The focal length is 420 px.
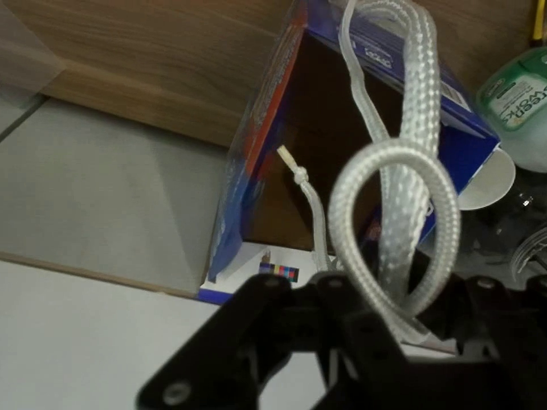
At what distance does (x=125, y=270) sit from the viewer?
41.1 cm

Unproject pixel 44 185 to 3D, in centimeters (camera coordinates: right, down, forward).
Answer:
(-24.0, -2.0, 46.4)

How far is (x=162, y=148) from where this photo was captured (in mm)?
565

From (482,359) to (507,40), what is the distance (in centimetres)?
49.3

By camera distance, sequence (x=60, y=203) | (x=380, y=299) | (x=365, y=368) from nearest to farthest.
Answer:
(x=365, y=368) < (x=380, y=299) < (x=60, y=203)

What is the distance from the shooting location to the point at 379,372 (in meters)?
0.080

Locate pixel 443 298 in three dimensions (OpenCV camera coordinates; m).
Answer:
(0.051, 0.028, 0.121)

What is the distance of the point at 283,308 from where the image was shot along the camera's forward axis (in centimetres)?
11.3

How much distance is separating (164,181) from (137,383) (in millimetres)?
256

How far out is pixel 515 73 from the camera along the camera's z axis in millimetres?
450

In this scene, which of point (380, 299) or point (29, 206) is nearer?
point (380, 299)

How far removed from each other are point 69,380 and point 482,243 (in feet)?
1.668

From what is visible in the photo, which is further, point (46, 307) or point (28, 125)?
point (28, 125)

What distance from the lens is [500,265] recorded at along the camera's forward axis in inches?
22.76

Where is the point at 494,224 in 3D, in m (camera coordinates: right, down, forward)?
(0.300, 0.026, 0.542)

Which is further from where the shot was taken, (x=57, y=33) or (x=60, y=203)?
(x=57, y=33)

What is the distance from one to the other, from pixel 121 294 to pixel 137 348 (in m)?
0.057

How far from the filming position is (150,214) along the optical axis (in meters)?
0.475

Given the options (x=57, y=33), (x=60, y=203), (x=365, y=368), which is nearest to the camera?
(x=365, y=368)

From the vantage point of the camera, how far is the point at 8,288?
36.4cm

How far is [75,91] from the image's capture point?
53.8cm

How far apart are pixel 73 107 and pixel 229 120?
0.205m

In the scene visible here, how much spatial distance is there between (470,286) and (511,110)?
393 millimetres
